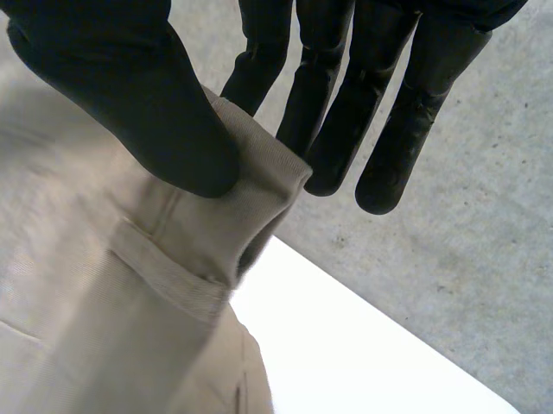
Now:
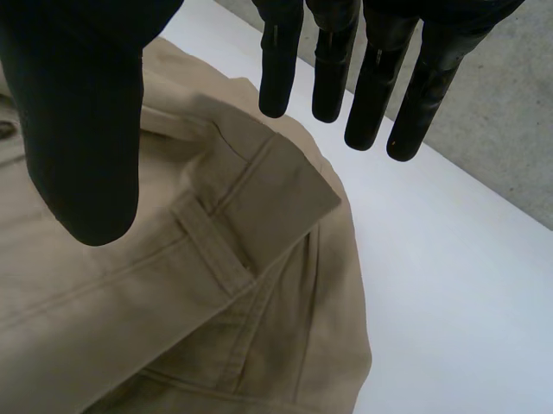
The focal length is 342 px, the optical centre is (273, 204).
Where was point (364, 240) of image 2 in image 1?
[273, 392]
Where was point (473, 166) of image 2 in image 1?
[375, 299]
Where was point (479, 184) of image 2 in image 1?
[381, 314]
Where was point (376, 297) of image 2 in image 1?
out of view
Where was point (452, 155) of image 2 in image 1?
[357, 289]
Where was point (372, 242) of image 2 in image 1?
[281, 394]
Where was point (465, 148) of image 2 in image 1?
[367, 284]
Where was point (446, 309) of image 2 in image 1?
out of view
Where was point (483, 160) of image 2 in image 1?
[382, 294]
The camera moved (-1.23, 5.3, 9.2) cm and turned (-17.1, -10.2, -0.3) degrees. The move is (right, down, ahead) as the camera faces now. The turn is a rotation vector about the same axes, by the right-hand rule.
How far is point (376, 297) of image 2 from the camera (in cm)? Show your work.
Match in image 1: out of view, so can't triangulate
Depth ≈ 24.4 cm
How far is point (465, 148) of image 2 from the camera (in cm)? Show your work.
Match in image 1: (367, 284)
Lens distortion: small
Without the rotation = (367, 284) rotated by (17.1, 10.2, 0.3) degrees = (433, 183)
Disparity in y = 183 − 148 = 35 px
Pixels from centre = 183 − 204 = -21 px
Depth = (focal length × move down − pixels from centre × move ahead) ÷ disparity = (342 × 5.3 − (-21) × 9.2) ÷ 35 = (1812.6 − (-193.2)) ÷ 35 = 2005.8 ÷ 35 = 57.3 cm
